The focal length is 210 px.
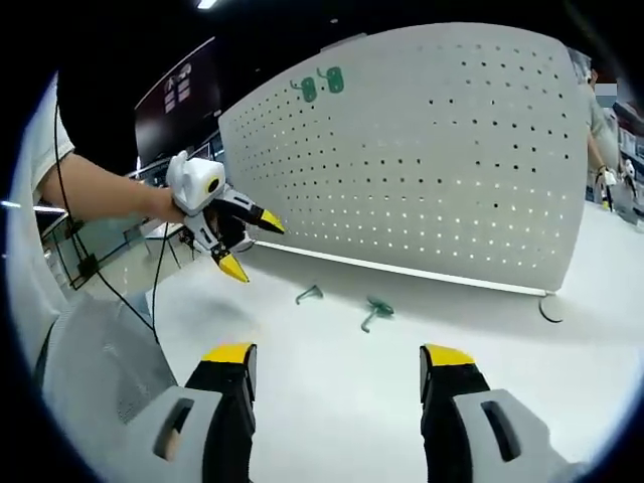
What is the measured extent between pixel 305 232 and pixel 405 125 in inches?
11.09

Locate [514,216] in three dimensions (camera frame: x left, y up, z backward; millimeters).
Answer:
(-228, 39, -196)

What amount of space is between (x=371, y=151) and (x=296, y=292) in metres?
0.249

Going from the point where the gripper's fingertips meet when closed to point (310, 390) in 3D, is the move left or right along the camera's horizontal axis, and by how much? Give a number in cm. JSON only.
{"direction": "left", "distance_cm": 3.6}

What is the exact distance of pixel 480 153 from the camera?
7.51 inches

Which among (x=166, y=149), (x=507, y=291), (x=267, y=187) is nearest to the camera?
(x=507, y=291)

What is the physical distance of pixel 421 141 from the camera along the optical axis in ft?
0.746

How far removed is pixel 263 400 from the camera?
0.174 metres

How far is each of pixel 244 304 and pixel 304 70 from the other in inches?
16.00

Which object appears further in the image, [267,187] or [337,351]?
[267,187]

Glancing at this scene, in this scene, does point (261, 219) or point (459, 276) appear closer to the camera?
point (459, 276)

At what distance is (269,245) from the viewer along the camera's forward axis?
1.771 feet

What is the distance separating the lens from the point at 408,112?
21.6cm

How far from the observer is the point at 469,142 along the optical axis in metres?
0.192

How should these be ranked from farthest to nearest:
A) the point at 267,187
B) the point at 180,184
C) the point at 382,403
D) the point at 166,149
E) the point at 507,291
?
the point at 166,149 → the point at 267,187 → the point at 507,291 → the point at 180,184 → the point at 382,403

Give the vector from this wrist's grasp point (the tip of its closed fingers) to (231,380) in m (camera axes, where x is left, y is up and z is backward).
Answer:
(0.053, 0.002, 0.061)

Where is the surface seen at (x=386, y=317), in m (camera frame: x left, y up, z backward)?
(-0.068, -0.091, -0.262)

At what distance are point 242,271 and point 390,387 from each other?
238mm

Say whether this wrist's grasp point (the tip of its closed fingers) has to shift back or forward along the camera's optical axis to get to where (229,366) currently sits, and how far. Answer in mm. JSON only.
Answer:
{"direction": "back", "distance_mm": 52}

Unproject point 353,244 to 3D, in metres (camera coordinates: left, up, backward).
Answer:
(-0.034, 0.006, -0.372)

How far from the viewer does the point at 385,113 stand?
0.762 feet

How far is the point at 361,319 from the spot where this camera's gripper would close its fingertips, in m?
0.147

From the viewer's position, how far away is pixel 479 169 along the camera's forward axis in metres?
0.201

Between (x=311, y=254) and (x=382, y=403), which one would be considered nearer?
(x=382, y=403)

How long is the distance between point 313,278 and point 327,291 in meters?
0.049

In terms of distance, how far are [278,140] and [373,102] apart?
200 millimetres

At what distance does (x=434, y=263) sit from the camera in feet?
0.977
